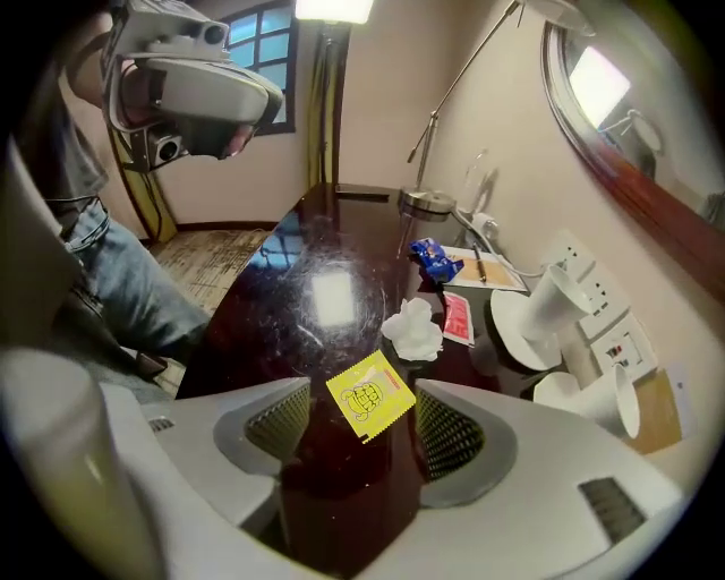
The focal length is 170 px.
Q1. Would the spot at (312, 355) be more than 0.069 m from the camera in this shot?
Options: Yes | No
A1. Yes

